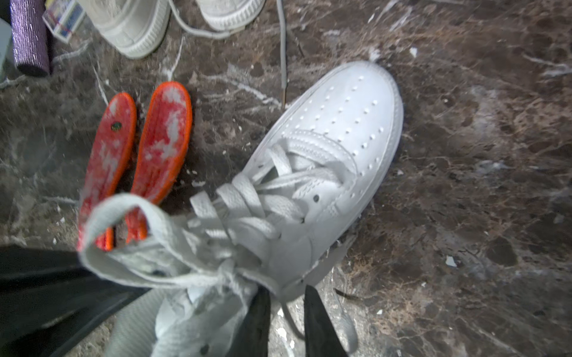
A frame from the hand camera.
In the gripper's camera frame, the direction toward the shoe at (x=259, y=237) is up.
To be level with the shoelace at (x=221, y=35), the gripper must still advance 215 millimetres.
The camera sees the shoe at (x=259, y=237) at a depth of 89 millimetres.
The left-right offset of the shoelace at (x=221, y=35) with respect to the end effector is 73 millimetres left.
The side of the gripper that the shoe at (x=259, y=237) is on is the left.
